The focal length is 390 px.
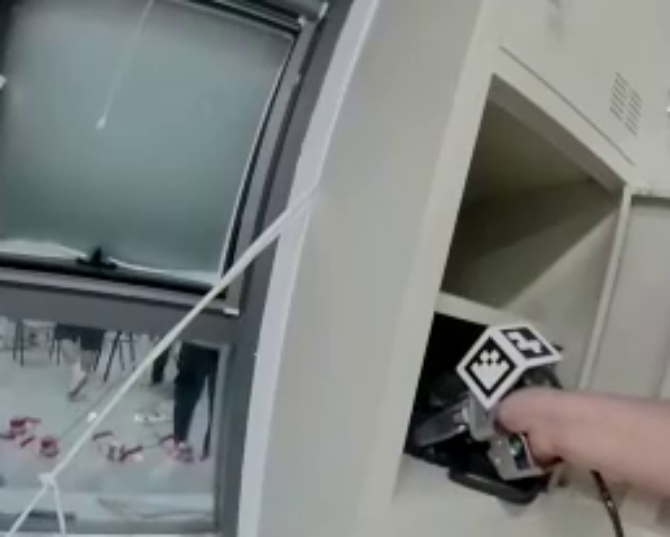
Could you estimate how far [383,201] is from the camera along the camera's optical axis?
1.407 feet

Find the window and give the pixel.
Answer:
[97,141]

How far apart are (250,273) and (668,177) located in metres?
0.835

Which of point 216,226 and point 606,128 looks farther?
point 216,226

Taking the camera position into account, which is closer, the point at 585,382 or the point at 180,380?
the point at 585,382

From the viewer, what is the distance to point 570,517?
0.397 meters

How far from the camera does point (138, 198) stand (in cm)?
108.9

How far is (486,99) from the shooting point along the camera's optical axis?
1.297 ft

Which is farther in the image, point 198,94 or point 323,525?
point 198,94

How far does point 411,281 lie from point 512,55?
254mm

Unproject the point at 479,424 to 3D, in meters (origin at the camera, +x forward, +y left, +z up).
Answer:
(0.366, -0.148, -0.158)

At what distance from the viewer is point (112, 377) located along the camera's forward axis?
1.040 m

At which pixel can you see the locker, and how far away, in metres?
[515, 216], 0.649 metres

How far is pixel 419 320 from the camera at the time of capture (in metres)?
0.327

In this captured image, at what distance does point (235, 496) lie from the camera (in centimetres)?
90.5

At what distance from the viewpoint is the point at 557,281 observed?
0.521m

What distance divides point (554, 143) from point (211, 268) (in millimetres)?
939

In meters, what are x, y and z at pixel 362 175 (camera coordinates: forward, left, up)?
(0.517, -0.032, 0.118)

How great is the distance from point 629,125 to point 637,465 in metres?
0.429
